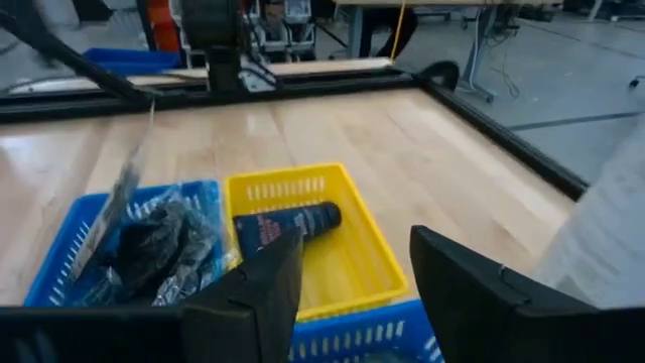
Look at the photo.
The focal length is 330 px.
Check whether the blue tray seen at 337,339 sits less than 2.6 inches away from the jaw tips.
No.
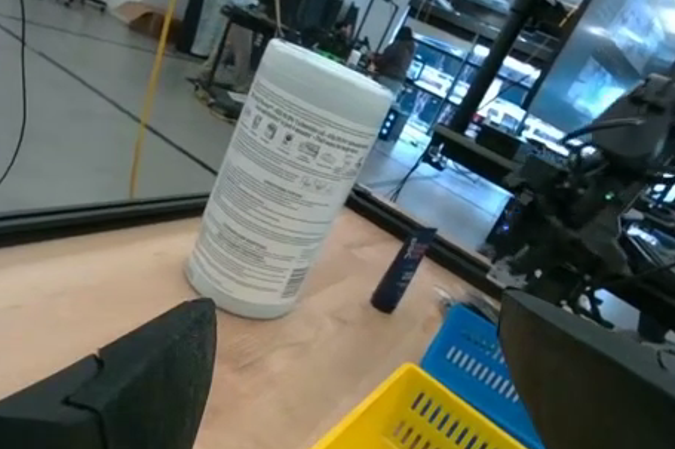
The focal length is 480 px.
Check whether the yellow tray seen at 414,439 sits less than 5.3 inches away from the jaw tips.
No.
